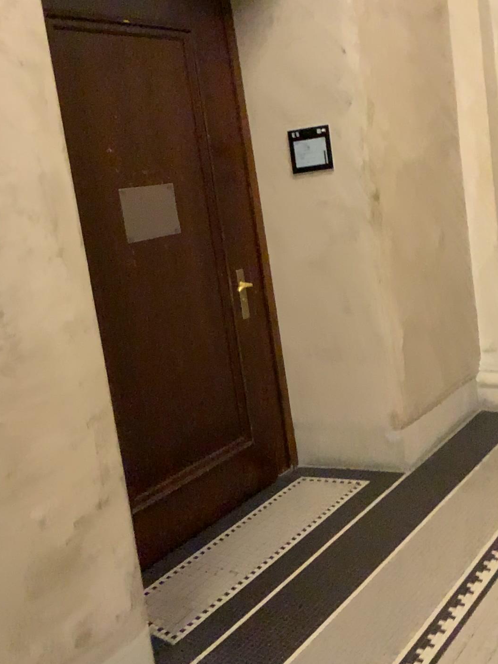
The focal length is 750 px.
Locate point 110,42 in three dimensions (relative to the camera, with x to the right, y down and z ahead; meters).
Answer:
(-0.55, -1.14, 2.93)

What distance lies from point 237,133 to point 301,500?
5.77 feet

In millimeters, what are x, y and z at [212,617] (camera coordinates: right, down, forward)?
(-125, 997, 2698)

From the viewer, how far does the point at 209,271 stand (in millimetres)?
3426

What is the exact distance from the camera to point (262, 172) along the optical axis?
142 inches

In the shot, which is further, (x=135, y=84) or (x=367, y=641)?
(x=135, y=84)

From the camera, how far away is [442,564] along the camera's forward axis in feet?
9.11

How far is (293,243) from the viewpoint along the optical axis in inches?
144

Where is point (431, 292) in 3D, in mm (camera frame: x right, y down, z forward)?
(969, -208, 3941)

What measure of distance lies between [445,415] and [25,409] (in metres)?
2.66

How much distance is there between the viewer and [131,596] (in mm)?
2315

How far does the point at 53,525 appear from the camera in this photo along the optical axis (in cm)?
207

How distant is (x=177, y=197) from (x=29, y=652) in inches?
73.9

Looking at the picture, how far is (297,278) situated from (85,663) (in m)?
2.04

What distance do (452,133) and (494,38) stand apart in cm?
57

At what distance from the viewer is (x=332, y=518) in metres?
3.27

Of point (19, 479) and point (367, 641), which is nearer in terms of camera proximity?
point (19, 479)

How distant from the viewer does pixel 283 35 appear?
341 centimetres

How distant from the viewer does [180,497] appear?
10.7 ft

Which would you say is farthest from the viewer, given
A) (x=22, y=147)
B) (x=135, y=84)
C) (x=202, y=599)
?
(x=135, y=84)

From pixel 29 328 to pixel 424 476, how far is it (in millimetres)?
2236

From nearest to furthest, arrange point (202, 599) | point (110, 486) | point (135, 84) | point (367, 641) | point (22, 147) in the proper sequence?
1. point (22, 147)
2. point (110, 486)
3. point (367, 641)
4. point (202, 599)
5. point (135, 84)

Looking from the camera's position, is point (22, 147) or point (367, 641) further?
point (367, 641)
